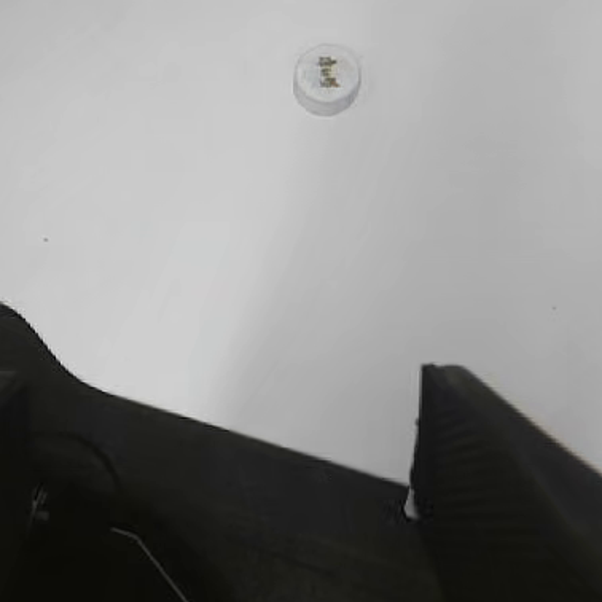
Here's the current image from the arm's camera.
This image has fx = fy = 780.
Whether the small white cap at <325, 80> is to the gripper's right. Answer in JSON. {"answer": true}
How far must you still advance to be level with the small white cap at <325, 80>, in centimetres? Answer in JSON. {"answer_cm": 24.8}
